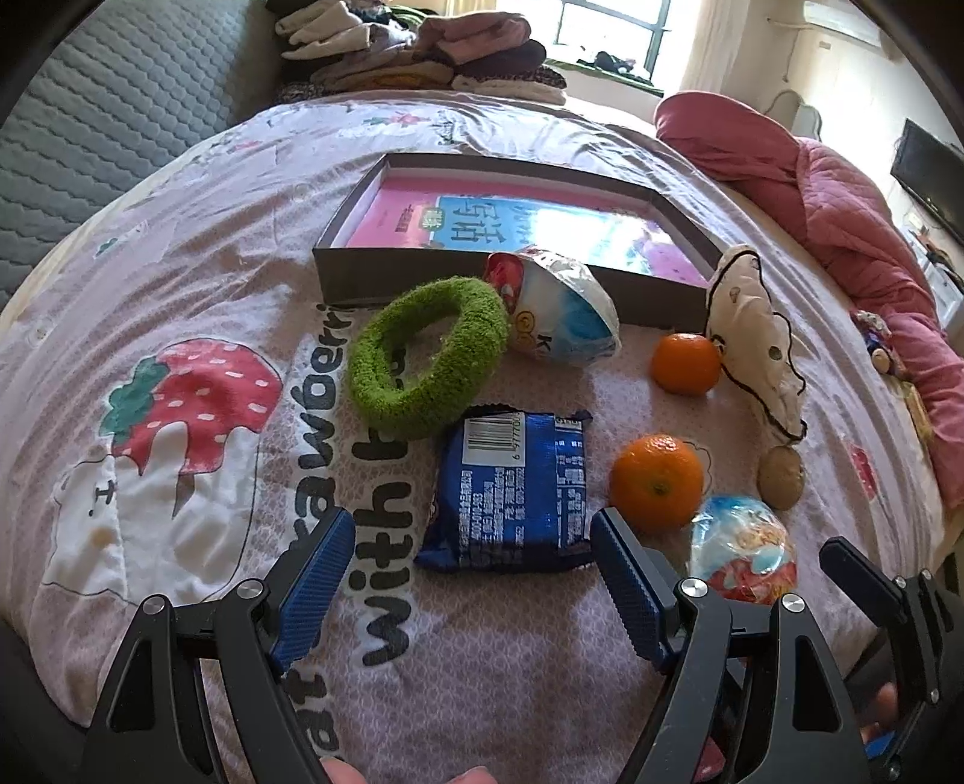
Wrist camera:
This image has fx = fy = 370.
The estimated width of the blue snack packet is 5 centimetres.
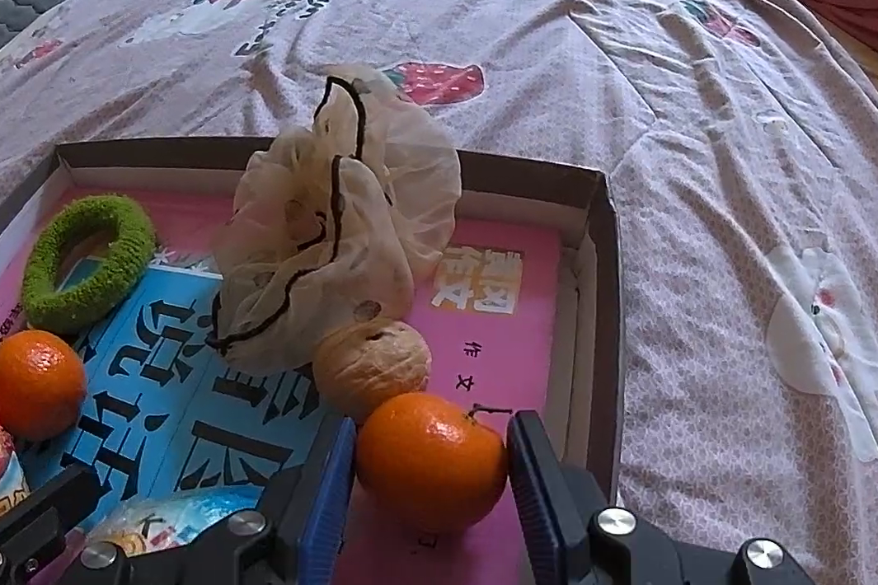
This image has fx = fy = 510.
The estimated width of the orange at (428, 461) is 4 centimetres.
